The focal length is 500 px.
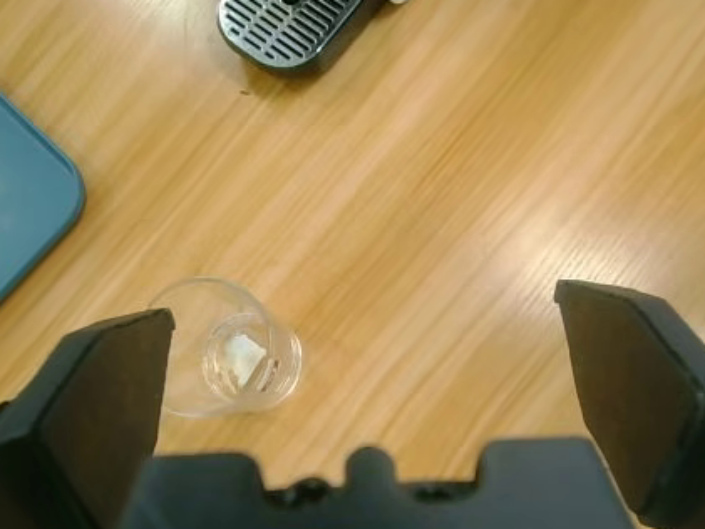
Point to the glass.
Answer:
(228, 355)

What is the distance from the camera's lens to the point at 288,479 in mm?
301

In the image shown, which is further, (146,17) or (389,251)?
(146,17)

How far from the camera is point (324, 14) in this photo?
14.04 inches

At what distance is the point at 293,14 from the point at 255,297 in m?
0.188

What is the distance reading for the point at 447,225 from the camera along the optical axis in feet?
1.099

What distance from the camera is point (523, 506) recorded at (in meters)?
0.047

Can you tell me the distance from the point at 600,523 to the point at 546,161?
0.324 meters

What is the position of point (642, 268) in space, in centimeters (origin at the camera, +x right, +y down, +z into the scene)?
(18.2, 0.3, 31.1)

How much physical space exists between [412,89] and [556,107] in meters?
0.097

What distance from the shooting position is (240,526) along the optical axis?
0.047 meters

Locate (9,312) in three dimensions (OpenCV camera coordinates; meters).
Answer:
(-0.243, 0.034, 0.357)

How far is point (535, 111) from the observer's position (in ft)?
1.144

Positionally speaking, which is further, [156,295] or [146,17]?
[146,17]

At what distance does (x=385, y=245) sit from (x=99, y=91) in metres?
0.244

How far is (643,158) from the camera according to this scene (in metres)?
0.331

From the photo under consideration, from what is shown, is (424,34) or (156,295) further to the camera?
(424,34)

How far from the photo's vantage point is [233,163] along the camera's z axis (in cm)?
36.7
